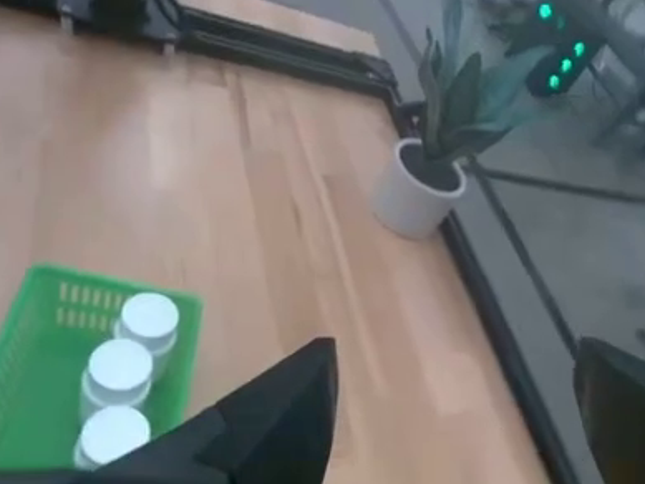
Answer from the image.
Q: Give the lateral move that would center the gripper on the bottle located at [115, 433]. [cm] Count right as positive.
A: -17.1
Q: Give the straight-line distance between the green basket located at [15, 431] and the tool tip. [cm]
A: 35.2
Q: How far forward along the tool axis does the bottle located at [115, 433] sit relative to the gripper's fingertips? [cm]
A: 16.0
